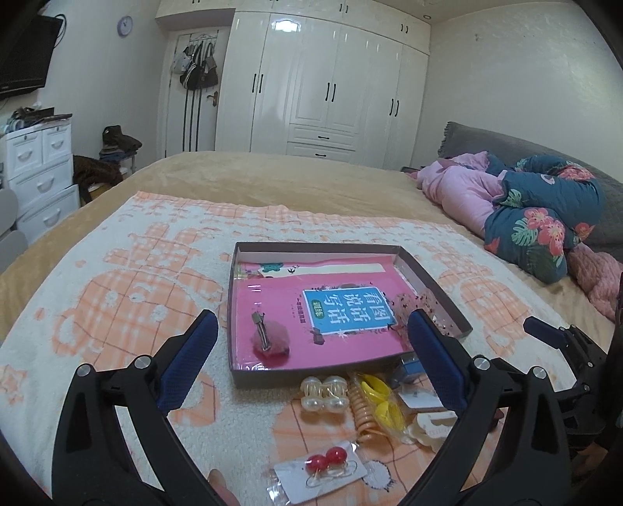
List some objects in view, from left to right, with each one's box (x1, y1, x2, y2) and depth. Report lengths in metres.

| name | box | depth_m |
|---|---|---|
| white wardrobe | [215, 12, 428, 170] | 2.149 |
| gray open box | [227, 242, 472, 388] | 0.396 |
| pink pompom hair clip | [252, 312, 290, 358] | 0.228 |
| yellow hair clip | [361, 374, 391, 406] | 0.202 |

